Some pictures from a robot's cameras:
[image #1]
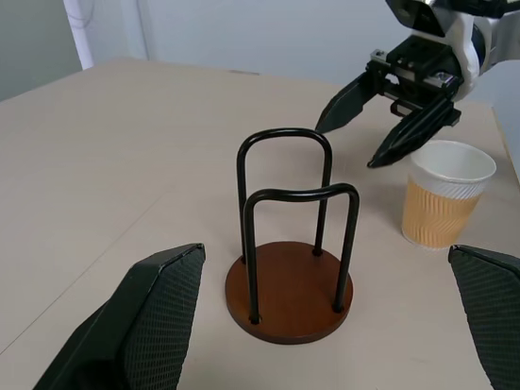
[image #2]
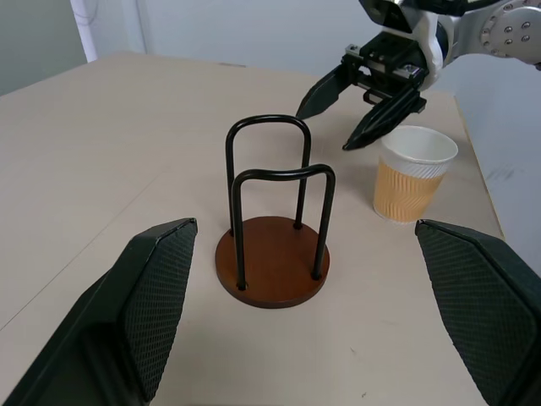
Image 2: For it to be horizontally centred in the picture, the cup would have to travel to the left.
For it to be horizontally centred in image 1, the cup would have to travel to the left.
